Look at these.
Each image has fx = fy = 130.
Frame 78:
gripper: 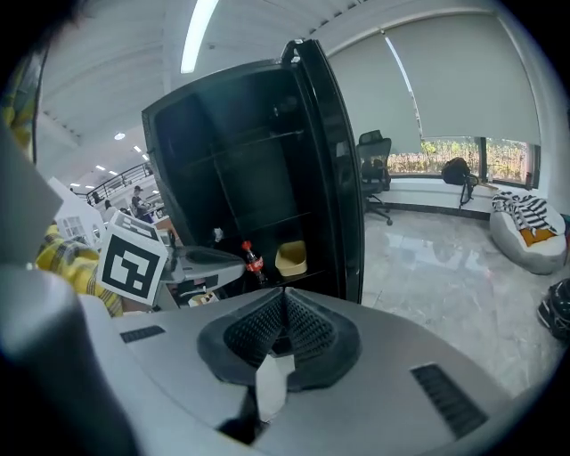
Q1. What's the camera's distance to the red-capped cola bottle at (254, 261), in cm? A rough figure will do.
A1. Approx. 41 cm

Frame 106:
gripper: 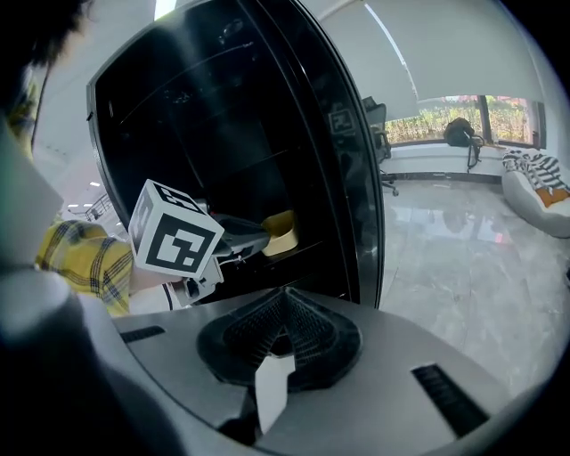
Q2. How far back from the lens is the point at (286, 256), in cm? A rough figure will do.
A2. Approx. 33 cm

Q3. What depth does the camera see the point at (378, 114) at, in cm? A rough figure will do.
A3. Approx. 108 cm

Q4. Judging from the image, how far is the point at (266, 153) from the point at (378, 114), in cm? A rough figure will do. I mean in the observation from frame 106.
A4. Approx. 164 cm

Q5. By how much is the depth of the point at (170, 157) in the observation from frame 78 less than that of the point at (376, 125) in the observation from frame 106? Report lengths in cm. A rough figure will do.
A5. 95 cm

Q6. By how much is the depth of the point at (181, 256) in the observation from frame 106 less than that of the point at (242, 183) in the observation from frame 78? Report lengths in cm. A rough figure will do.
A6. 38 cm

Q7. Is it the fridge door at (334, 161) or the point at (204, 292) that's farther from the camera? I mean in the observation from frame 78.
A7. The fridge door at (334, 161)

